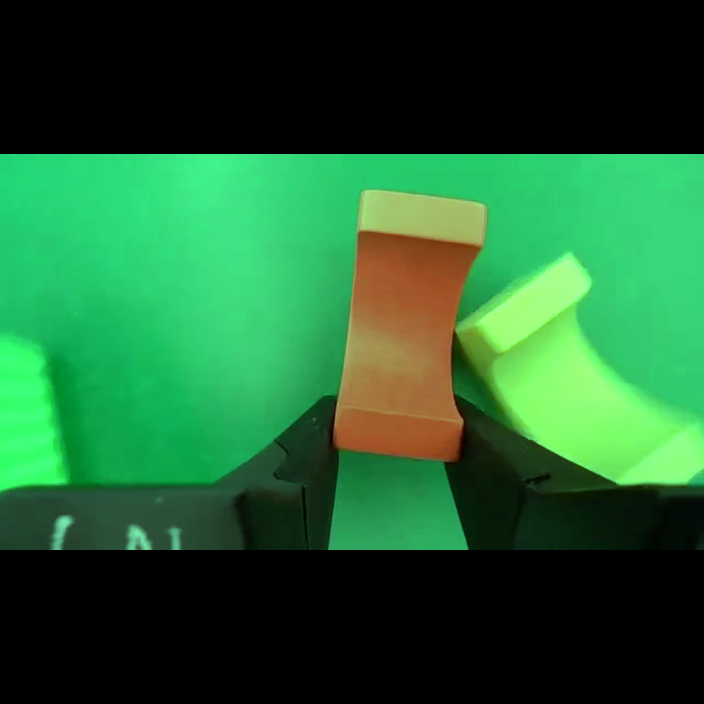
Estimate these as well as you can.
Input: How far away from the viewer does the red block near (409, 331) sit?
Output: 93 millimeters
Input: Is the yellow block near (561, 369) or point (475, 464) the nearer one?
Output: Point (475, 464)
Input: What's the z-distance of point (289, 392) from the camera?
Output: 117 millimeters
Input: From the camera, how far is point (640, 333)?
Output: 125 millimeters
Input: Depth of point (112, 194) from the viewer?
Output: 119 millimeters
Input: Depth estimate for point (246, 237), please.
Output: 120 millimeters
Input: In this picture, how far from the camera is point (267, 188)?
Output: 121 millimeters
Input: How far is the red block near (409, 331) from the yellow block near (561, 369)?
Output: 52 millimeters
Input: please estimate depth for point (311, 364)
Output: 118 millimeters
